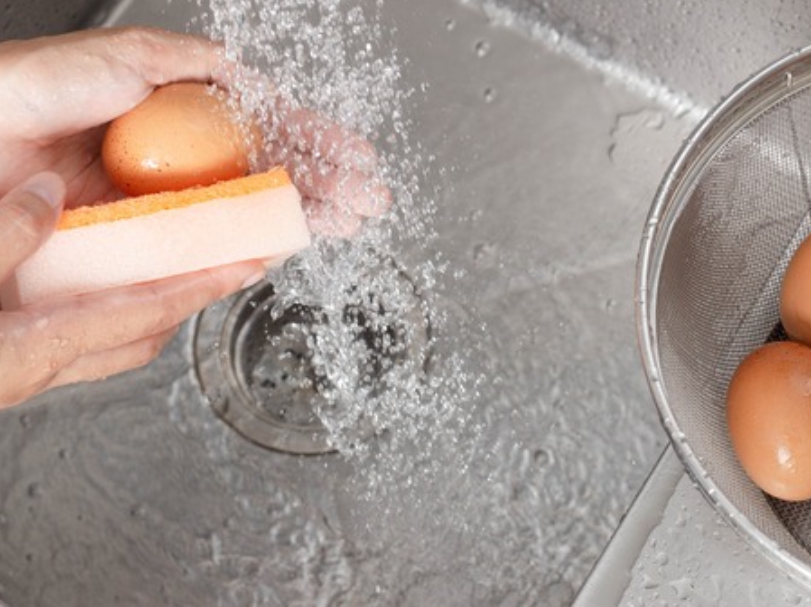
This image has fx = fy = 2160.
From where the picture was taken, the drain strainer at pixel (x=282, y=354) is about 94.2 centimetres away.
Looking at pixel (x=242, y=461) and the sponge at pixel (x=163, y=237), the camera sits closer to the sponge at pixel (x=163, y=237).
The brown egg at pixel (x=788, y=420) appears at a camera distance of 73.8 centimetres.
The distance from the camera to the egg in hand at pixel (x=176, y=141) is 80.4 centimetres.
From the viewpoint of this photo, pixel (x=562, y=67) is 99.6 centimetres away.
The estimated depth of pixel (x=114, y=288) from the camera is 79.4 centimetres.
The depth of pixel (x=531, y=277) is 95.4 centimetres.
